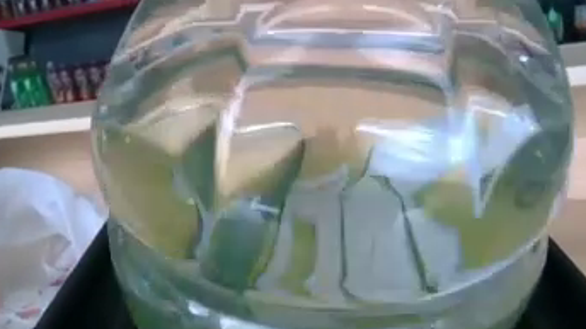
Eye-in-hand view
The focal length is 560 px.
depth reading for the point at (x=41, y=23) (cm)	229
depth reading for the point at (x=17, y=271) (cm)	69
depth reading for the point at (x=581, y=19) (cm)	177
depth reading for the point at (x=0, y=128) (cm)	84
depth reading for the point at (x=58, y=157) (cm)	93
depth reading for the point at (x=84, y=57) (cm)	235
